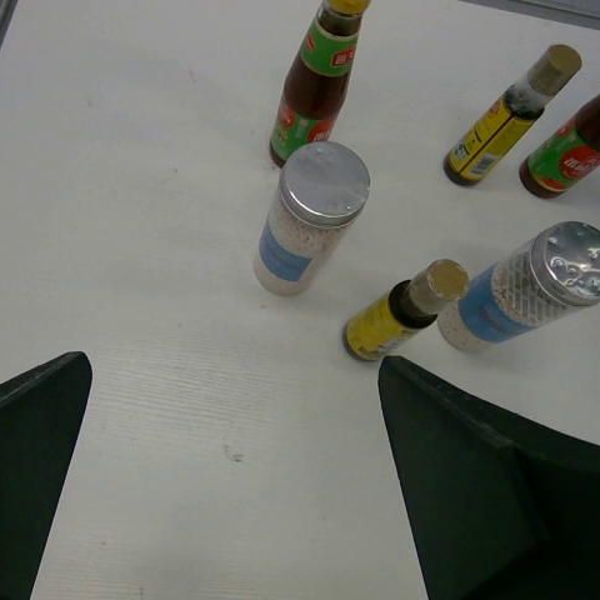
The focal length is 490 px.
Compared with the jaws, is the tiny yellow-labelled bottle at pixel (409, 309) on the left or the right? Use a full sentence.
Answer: Aligning the TCP with the tiny yellow-labelled bottle at pixel (409, 309) requires a shift to the right.
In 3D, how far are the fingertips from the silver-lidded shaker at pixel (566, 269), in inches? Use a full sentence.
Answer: The silver-lidded shaker at pixel (566, 269) sits 10.4 in from the gripper's fingertips.
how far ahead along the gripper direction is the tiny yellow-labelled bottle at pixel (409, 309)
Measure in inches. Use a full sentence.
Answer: Along the gripper's pointing direction, the tiny yellow-labelled bottle at pixel (409, 309) lies ahead of the fingertips by 4.8 in.
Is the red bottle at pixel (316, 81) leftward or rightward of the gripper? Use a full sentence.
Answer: In this image, the red bottle at pixel (316, 81) sits on the gripper's right.
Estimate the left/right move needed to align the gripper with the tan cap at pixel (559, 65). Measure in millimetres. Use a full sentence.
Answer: The sideways correction needed to align the end effector with the tan cap at pixel (559, 65) is 235 mm right.
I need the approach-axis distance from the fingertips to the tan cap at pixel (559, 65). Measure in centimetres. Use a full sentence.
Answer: Ignoring sideways offset, the tan cap at pixel (559, 65) is ahead of the fingertips along the approach axis by 28.9 cm.
